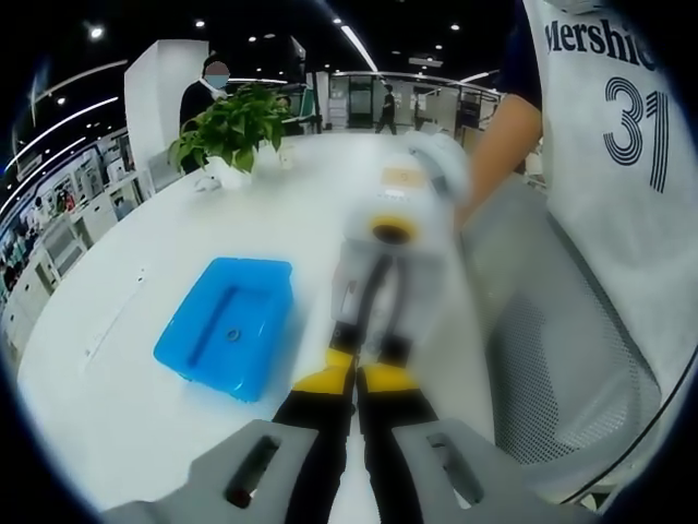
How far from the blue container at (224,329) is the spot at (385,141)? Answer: 1382 mm
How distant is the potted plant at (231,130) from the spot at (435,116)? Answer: 6202 mm
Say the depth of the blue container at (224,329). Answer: 250 mm
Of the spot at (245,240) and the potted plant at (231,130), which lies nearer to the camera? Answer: The spot at (245,240)
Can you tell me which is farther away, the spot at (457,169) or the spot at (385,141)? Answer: The spot at (385,141)
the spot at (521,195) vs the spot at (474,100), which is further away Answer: The spot at (474,100)
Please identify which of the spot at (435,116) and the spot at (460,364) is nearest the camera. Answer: The spot at (460,364)
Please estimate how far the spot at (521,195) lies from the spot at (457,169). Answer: 261 mm
